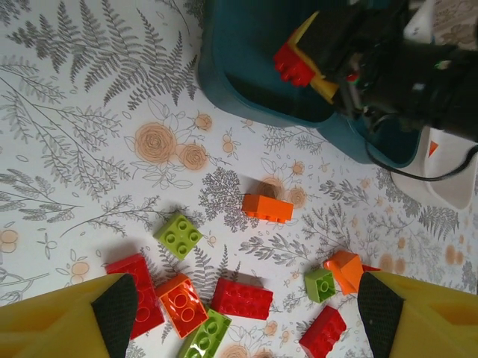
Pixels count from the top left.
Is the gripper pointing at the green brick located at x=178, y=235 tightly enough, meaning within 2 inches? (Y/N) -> N.
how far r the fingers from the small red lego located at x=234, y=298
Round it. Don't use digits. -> Nine inches.
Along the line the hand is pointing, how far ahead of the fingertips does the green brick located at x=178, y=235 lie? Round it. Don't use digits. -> Six inches.
